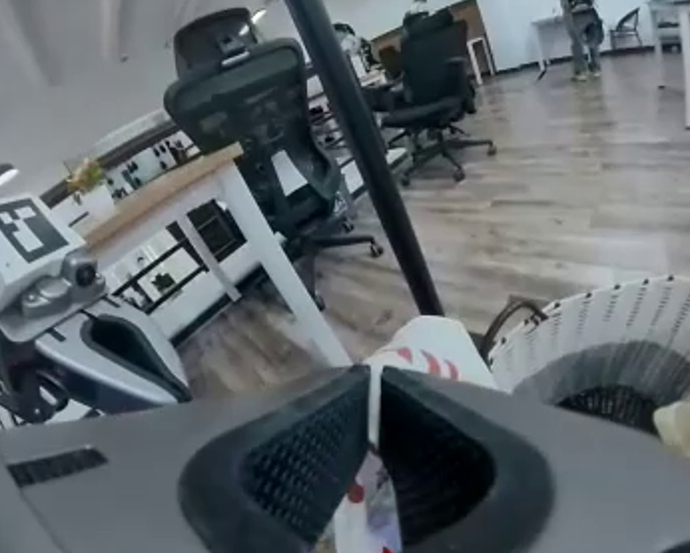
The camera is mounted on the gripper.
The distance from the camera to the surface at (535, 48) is 126.5in.
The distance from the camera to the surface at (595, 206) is 38.9in.
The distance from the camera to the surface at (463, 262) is 44.6in.
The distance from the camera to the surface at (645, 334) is 14.2in.
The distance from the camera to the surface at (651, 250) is 28.2in.
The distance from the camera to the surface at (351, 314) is 47.1in.
